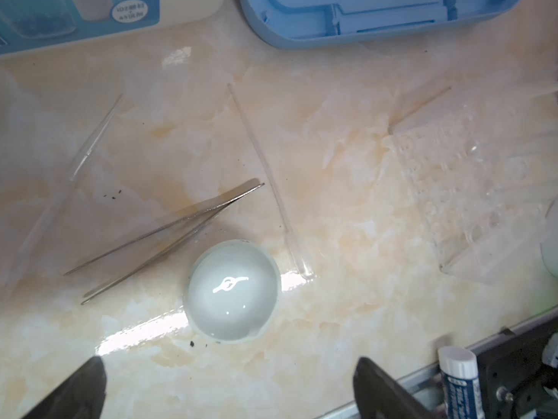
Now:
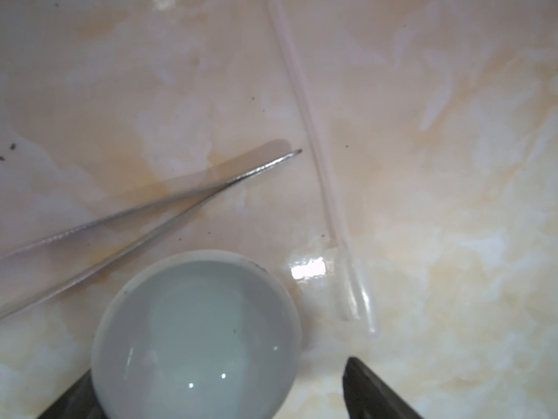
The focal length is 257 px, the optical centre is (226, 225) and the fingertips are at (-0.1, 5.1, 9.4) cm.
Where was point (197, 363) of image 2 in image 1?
[233, 298]
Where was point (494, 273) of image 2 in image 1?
[373, 240]
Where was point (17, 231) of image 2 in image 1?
[120, 235]
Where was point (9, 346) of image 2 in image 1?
[111, 304]
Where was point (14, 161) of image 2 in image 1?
[120, 199]
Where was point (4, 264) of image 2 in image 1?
[112, 254]
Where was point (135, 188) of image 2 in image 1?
[182, 208]
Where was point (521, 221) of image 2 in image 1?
[381, 211]
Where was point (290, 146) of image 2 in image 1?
[259, 181]
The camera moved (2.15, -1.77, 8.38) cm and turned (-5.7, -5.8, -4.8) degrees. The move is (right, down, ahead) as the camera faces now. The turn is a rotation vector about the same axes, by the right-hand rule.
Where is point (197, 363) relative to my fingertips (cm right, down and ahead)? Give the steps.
In image 1: (233, 298)
Lens distortion: small
Without the rotation = (233, 298) rotated by (5.7, 5.8, 4.8) degrees = (254, 273)
Parallax in y = 273 − 363 = -90 px
Pixels from centre = 273 − 225 = 48 px
Depth = (focal length × move down − pixels from centre × move ahead) ÷ parallax = (257 × (-1.77) − 48 × 8.38) ÷ (-90) = (-454.89 − 402.24) ÷ (-90) = -857.13 ÷ (-90) = 9.5 cm
Right of the camera ≈ -1.1 cm
Down from the camera ≈ 4.8 cm
From the fingertips = (right, down, depth) − fingertips = (-1.1, 4.8, 9.5) − (-0.1, 5.1, 9.4) = (-1.0, -0.3, 0.1) cm
Between the fingers? yes
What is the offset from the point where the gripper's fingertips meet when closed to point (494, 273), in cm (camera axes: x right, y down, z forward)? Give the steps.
In image 1: (373, 240)
Lens distortion: small
Without the rotation = (373, 240) rotated by (5.7, 5.8, 4.8) degrees = (408, 229)
Parallax in x = 408 − 494 = -86 px
Pixels from centre = 408 − 226 = 182 px
Depth = (focal length × move right − pixels from centre × move ahead) ÷ parallax = (257 × 2.15 − 182 × 8.38) ÷ (-86) = (552.55 − 1525.16) ÷ (-86) = -972.61 ÷ (-86) = 11.3 cm
Right of the camera ≈ 11.9 cm
Down from the camera ≈ 2.0 cm
From the fingertips = (right, down, depth) − fingertips = (11.9, 2.0, 11.3) − (-0.1, 5.1, 9.4) = (12.0, -3.1, 1.9) cm
Between the fingers? no
